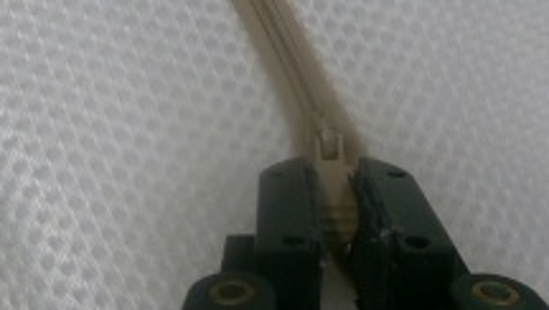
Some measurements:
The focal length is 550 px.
Q1. Given the spot at pixel [275, 280] and the spot at pixel [514, 148], return the one closer to the camera.
A1. the spot at pixel [275, 280]

Q2. From where this photo was taken, how far away is the spot at pixel [85, 186]?
A2. around 124 millimeters

Q3. So how far is the spot at pixel [514, 148] from the spot at pixel [296, 135]?
A3. around 58 millimeters

Q4. I'd like the distance from the camera to the spot at pixel [387, 115].
A4. around 135 millimeters

Q5. What is the Euclidean distance between the spot at pixel [418, 107] and the spot at pixel [19, 120]?
A5. around 94 millimeters

Q6. How far is the spot at pixel [296, 135] from where the picture was taken?
A6. around 117 millimeters

